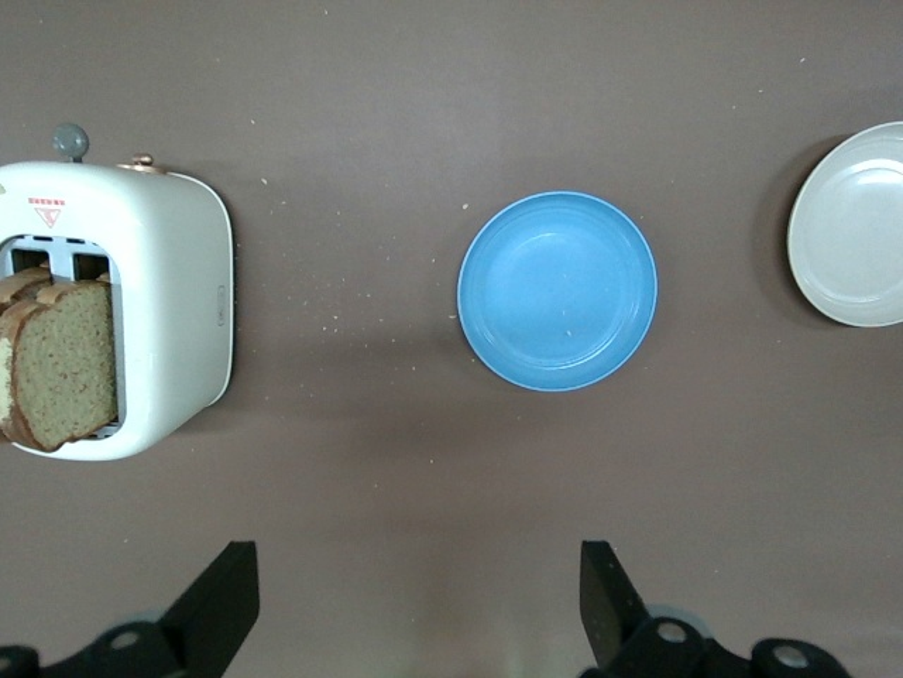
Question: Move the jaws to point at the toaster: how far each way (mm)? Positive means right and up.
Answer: (-217, 129)

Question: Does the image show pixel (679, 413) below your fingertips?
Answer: No.

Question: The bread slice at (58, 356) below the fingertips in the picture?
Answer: No.

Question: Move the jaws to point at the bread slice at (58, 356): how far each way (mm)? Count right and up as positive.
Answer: (-255, 37)

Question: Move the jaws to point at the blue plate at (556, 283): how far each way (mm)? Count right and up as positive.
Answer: (111, 90)

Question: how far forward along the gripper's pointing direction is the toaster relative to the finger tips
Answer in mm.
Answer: 232

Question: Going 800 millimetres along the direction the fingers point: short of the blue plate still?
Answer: No.

